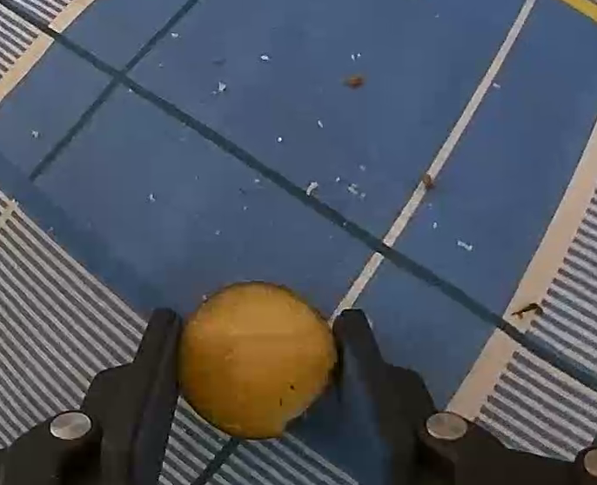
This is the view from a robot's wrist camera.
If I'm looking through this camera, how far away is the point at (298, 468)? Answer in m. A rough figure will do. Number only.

0.12

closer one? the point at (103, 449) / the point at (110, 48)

point at (103, 449)

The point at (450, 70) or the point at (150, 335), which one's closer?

point at (150, 335)

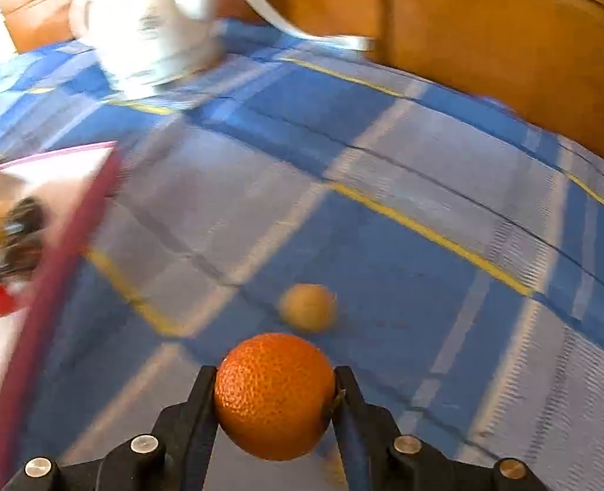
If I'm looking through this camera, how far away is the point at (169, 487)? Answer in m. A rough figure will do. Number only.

0.06

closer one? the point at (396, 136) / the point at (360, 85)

point at (396, 136)

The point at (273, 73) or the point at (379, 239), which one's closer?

point at (379, 239)

